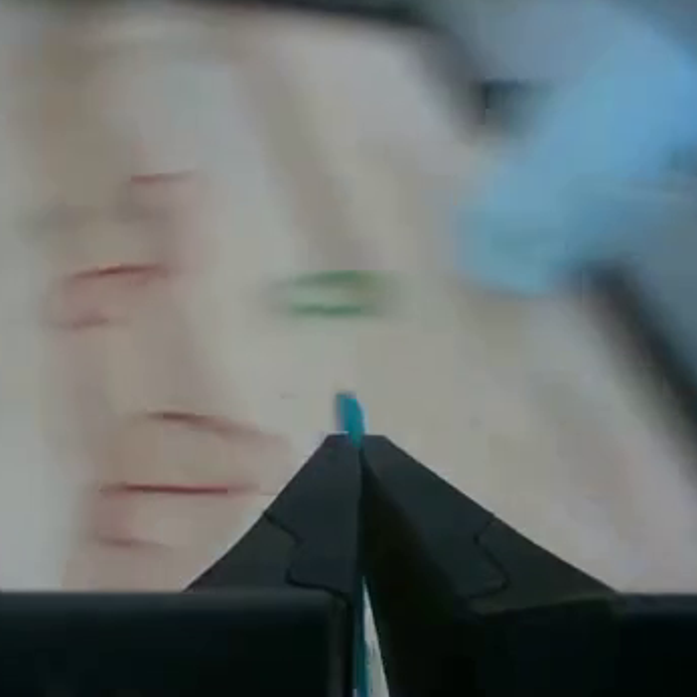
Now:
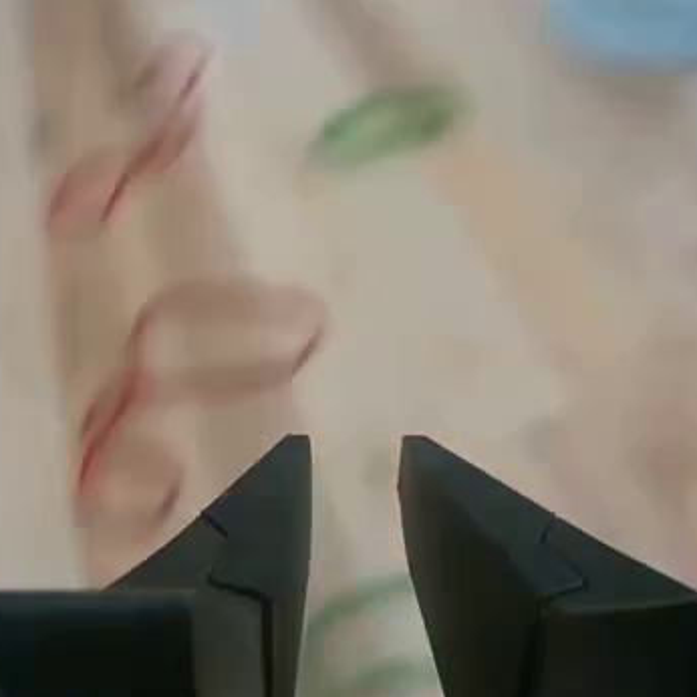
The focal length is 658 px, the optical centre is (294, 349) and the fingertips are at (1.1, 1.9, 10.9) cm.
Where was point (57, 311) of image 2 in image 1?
[60, 398]
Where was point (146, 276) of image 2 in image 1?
[136, 383]
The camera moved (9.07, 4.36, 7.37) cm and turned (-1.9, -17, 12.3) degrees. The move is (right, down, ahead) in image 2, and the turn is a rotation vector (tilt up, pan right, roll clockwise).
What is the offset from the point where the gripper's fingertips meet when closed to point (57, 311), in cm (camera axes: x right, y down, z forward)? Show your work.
In image 1: (60, 398)
Lens distortion: small
With the camera's turn undone = (60, 398) rotated by (1.9, 17, -12.3) degrees = (276, 400)
Parallax in x = 276 − 57 = 219 px
Pixels from centre = 276 − 294 = -18 px
Depth = (focal length × move right − pixels from centre × move ahead) ÷ parallax = (658 × 9.07 − (-18) × 7.37) ÷ 219 = (5968.06 − (-132.66)) ÷ 219 = 6100.72 ÷ 219 = 27.9 cm
Right of the camera = (x − centre x) × depth ÷ focal length = (57 − 294) × 27.9 ÷ 658 = -10.0 cm
Down from the camera = (y − centre y) × depth ÷ focal length = (311 − 349) × 27.9 ÷ 658 = -1.6 cm
Offset = (right, down, depth) − fingertips = (-10.0, -1.6, 27.9) − (1.1, 1.9, 10.9) = (-11.1, -3.5, 17.0) cm
If I closed now, would that point be between the fingertips? no
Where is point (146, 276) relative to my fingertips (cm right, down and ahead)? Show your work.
In image 1: (136, 383)
Lens distortion: small
With the camera's turn undone = (136, 383) rotated by (1.9, 17, -12.3) degrees = (341, 372)
Parallax in x = 341 − 146 = 195 px
Pixels from centre = 341 − 294 = 47 px
Depth = (focal length × move right − pixels from centre × move ahead) ÷ parallax = (658 × 9.07 − 47 × 7.37) ÷ 195 = (5968.06 − 346.39) ÷ 195 = 5621.67 ÷ 195 = 28.8 cm
Right of the camera = (x − centre x) × depth ÷ focal length = (146 − 294) × 28.8 ÷ 658 = -6.5 cm
Down from the camera = (y − centre y) × depth ÷ focal length = (276 − 349) × 28.8 ÷ 658 = -3.2 cm
Offset = (right, down, depth) − fingertips = (-6.5, -3.2, 28.8) − (1.1, 1.9, 10.9) = (-7.6, -5.1, 17.9) cm
If I closed now, would that point be between the fingertips? no
